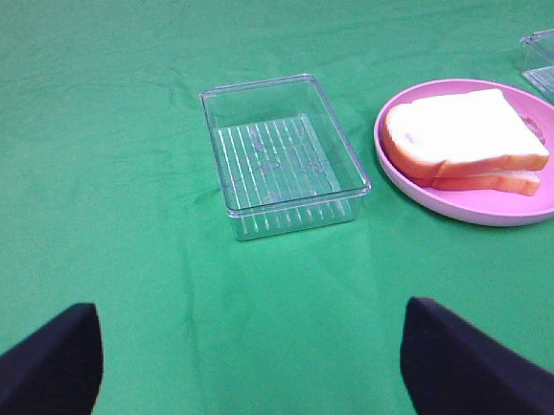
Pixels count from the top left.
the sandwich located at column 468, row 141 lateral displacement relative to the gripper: right by 21.2 centimeters
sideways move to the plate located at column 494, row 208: right by 24.1 centimeters
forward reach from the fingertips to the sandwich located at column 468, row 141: 34.0 centimeters
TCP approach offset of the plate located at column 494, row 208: 32.7 centimeters
